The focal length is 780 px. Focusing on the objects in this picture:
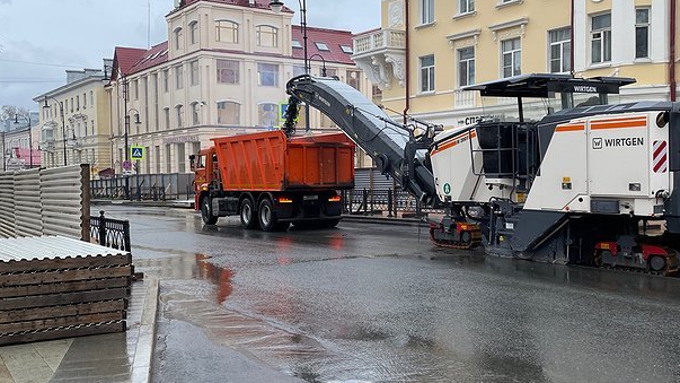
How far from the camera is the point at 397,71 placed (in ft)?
105

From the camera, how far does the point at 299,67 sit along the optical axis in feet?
220

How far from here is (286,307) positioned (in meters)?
9.75

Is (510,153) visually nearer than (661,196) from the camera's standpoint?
No

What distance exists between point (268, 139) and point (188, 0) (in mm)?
45003

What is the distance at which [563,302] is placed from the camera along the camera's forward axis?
9501 millimetres

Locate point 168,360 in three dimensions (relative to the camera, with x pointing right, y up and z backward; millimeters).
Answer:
(-1568, -1552, -7190)

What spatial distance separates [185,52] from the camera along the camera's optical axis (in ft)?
211

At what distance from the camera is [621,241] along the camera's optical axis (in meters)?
12.1

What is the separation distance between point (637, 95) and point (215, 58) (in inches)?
1748

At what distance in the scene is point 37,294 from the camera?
289 inches

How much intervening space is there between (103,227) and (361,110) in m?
8.06

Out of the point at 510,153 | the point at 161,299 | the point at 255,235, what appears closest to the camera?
the point at 161,299

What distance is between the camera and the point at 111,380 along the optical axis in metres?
6.03

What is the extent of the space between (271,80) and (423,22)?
35.8m

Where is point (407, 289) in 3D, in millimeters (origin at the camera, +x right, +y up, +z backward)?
(945, -1369, -10774)

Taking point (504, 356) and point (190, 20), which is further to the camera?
point (190, 20)

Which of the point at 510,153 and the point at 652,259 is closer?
the point at 652,259

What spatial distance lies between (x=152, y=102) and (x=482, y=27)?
4768cm

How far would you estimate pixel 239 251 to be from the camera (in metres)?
16.8

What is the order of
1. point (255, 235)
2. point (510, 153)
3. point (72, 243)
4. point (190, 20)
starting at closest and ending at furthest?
point (72, 243) → point (510, 153) → point (255, 235) → point (190, 20)

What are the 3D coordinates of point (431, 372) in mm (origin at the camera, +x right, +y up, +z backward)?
(773, -1526, -6513)

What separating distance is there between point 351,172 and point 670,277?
13043 millimetres
